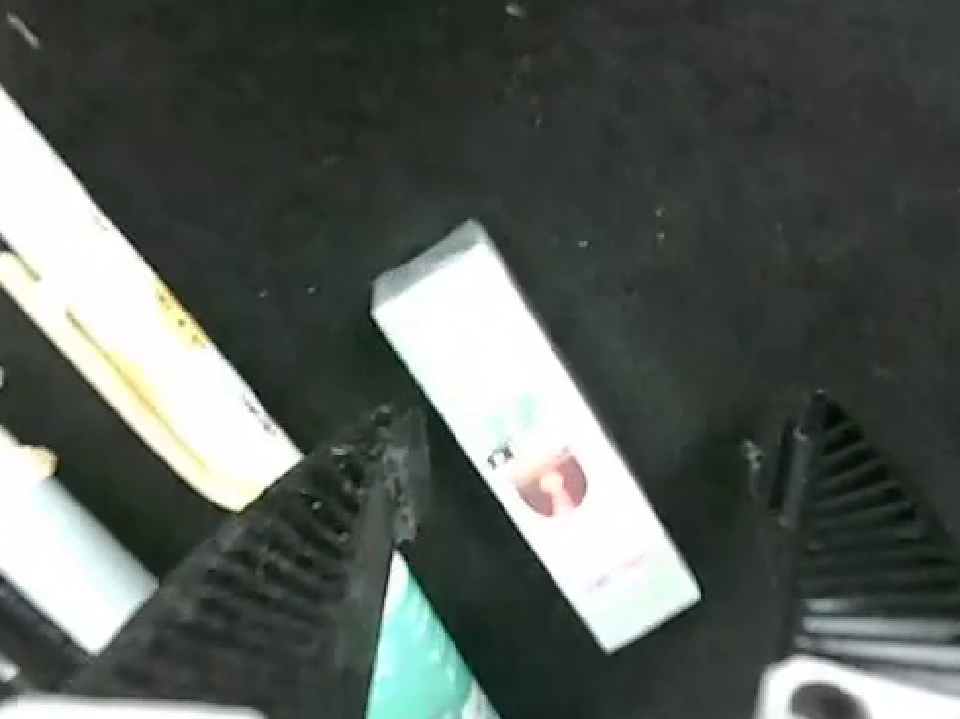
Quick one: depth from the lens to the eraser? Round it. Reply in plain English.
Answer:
5 in, roughly.
